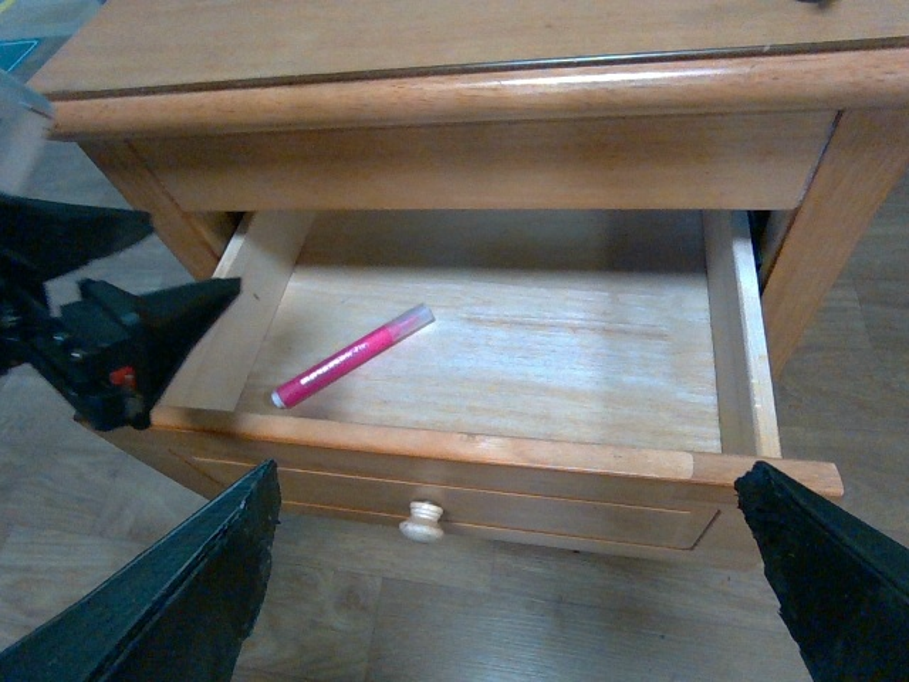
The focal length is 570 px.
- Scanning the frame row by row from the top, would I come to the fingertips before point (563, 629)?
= yes
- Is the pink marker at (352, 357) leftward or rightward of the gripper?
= left
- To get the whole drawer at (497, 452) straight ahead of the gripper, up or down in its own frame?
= down
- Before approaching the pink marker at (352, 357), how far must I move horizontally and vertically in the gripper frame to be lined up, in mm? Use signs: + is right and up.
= (-83, -142)
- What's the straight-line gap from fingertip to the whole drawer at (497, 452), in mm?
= 150
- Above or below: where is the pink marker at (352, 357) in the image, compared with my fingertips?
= above
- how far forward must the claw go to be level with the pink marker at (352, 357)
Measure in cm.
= 27.6
